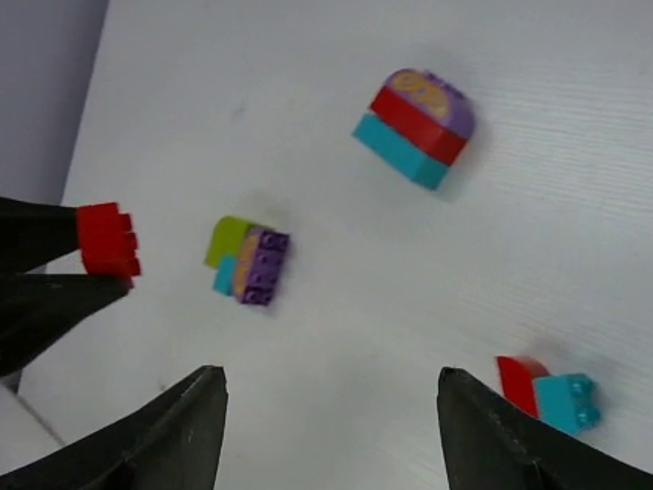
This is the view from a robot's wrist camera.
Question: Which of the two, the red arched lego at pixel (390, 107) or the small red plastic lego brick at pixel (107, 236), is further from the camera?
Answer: the red arched lego

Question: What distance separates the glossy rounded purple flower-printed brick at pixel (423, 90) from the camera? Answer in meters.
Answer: ~0.385 m

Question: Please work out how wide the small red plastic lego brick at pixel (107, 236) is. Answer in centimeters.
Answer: ~2.6 cm

